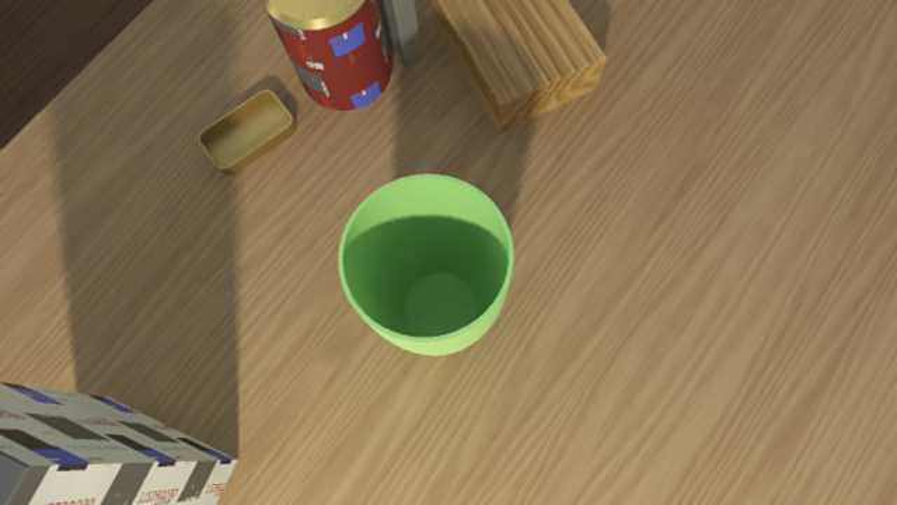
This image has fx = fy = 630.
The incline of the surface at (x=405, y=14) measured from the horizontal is 90 degrees.
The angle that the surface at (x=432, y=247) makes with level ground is 78 degrees.
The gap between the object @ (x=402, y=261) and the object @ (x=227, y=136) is 15 cm.
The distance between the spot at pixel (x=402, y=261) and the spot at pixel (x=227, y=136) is 19 cm.
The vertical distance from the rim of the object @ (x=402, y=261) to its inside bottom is 13 cm.
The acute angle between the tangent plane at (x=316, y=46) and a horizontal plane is 90 degrees.
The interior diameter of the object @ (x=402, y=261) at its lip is 9 cm.
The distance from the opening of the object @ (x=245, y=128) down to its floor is 1 cm.
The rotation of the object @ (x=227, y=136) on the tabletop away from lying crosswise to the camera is 38 degrees.
